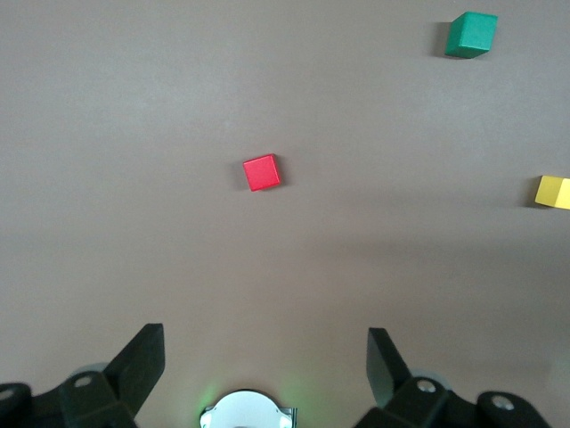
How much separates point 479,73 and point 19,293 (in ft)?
3.037

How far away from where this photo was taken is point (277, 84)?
575 mm

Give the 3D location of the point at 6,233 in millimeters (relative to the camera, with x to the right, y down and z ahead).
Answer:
(-518, 28, 630)

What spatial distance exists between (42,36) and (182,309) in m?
0.523

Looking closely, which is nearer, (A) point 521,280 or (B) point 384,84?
(B) point 384,84

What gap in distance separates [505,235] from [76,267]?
2.639ft

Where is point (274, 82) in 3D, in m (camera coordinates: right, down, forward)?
(-0.022, -0.226, 0.575)

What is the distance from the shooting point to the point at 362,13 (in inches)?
21.66

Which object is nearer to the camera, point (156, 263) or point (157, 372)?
point (157, 372)

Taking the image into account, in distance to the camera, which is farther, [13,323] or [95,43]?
[13,323]

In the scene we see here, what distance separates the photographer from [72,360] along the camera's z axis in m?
0.691

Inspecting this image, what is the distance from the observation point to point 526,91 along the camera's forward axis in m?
0.578

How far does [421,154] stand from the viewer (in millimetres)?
601

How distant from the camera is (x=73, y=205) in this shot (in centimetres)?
62.0

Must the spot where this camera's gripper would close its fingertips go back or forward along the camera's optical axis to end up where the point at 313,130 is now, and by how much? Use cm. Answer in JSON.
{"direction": "forward", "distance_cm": 42.8}

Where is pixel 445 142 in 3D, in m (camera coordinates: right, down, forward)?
(0.275, -0.131, 0.596)

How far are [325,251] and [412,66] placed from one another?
350 mm

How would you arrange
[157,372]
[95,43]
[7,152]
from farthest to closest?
[7,152] > [95,43] > [157,372]

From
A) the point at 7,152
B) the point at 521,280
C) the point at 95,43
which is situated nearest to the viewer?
the point at 95,43

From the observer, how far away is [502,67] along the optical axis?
1.869 feet

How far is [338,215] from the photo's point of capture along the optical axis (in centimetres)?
62.5

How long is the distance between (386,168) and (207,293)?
0.403 meters

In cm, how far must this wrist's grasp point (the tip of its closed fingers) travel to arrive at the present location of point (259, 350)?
56.1

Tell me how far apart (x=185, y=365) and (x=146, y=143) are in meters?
0.439

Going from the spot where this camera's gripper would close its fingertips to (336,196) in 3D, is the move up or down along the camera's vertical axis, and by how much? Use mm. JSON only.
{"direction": "up", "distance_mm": 100}

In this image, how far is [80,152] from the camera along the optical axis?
59.9cm

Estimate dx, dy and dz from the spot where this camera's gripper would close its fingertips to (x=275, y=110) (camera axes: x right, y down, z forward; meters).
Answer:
(-0.010, -0.245, 0.420)
